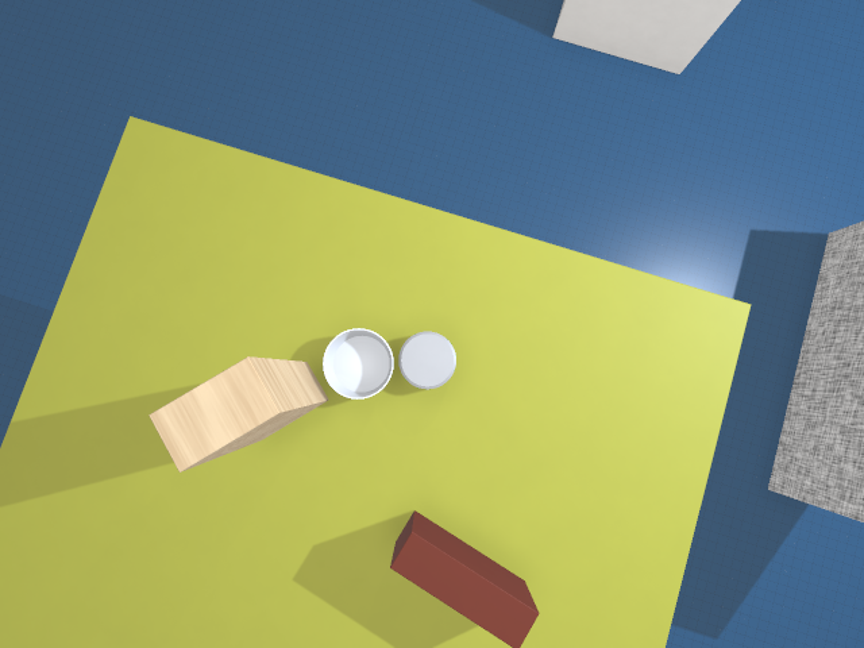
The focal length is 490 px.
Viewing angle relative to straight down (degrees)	6
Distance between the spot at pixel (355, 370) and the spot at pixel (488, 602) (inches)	14
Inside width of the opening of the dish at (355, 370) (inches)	4
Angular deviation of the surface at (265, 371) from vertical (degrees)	0
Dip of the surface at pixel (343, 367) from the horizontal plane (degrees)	0
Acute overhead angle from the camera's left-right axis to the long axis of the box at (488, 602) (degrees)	32
